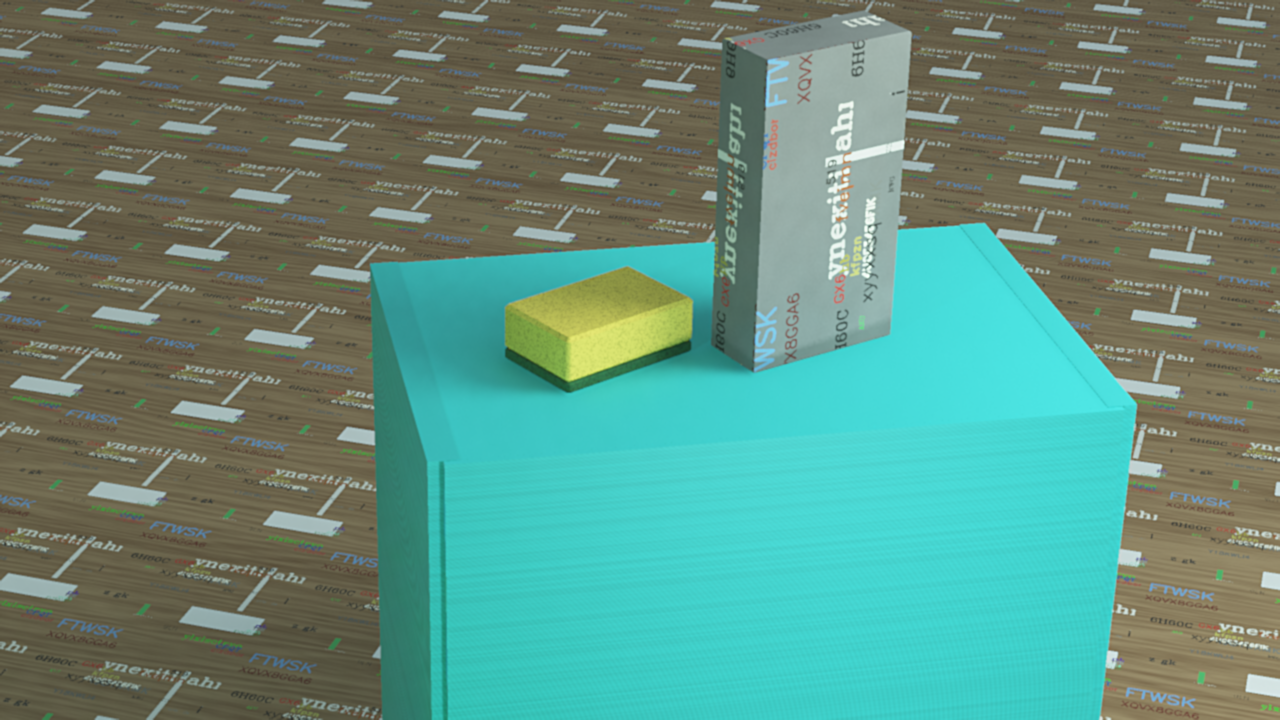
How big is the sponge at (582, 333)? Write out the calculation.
Actual size ≈ 10.3 cm
Opposite edges: (507, 358), (691, 299)
Apparent size = √((691 − 507)² + (358 − 299)²) = 193 px
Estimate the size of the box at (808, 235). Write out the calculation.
Actual size ≈ 18.1 cm
Opposite edges: (804, 358), (817, 20)
Apparent size = √((817 − 804)² + (358 − 20)²) = 338 px
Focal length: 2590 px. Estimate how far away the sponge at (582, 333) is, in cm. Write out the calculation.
Distance from the camera = focal length × actual size / apparent size = 2590 × 10.3 / 193 = 138.2 cm
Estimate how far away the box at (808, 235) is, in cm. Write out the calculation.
Distance from the camera = focal length × actual size / apparent size = 2590 × 18.1 / 338 = 138.7 cm
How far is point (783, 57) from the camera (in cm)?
130.3
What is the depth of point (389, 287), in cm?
146.3
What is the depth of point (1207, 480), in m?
2.271
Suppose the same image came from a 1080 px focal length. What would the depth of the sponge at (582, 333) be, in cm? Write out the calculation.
Distance from the camera = focal length × actual size / apparent size = 1080 × 10.3 / 193 = 57.6 cm
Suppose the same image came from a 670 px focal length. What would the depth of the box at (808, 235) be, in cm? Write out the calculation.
Distance from the camera = focal length × actual size / apparent size = 670 × 18.1 / 338 = 35.9 cm
